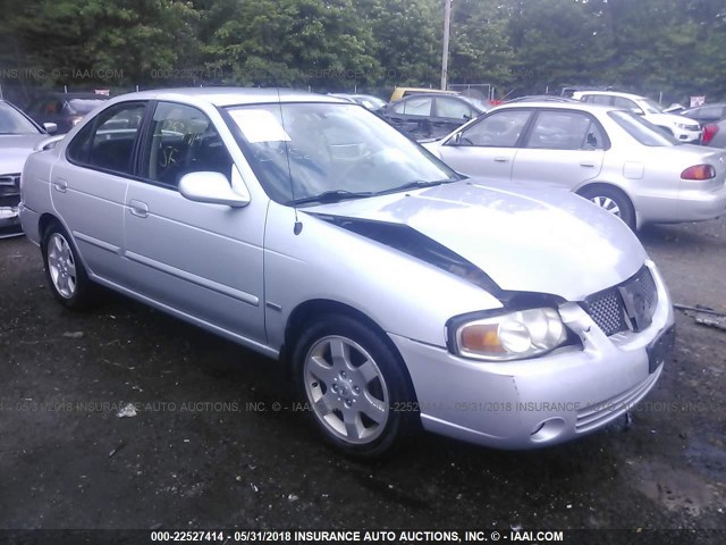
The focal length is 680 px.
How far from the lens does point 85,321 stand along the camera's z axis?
495cm

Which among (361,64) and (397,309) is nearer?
(397,309)

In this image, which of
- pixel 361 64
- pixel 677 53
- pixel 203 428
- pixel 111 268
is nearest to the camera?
pixel 203 428

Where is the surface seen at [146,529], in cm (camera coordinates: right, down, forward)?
(-88, 105, 277)

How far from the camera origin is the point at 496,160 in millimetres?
7684

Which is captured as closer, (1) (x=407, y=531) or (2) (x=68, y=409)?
(1) (x=407, y=531)

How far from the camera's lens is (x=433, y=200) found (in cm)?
369

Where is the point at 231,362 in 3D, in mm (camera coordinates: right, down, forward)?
(-838, 576, 4324)

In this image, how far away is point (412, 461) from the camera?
3.23 meters

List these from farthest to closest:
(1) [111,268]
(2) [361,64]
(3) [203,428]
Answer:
1. (2) [361,64]
2. (1) [111,268]
3. (3) [203,428]

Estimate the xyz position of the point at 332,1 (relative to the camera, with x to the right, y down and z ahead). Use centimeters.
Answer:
(-121, -1092, 2730)

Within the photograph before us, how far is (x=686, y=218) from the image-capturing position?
6.89 m

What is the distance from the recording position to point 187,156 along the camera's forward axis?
4.01 meters

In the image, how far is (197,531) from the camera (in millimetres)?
2756

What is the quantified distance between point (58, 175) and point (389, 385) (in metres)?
3.22

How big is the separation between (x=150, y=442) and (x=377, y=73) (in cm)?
2931

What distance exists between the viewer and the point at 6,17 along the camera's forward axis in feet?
60.3

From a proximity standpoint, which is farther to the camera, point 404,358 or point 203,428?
point 203,428

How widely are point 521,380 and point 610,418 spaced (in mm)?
572

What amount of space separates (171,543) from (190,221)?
1.74 m

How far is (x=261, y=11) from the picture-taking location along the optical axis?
23.7 meters

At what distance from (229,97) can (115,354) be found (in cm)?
182

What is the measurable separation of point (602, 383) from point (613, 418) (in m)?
0.24
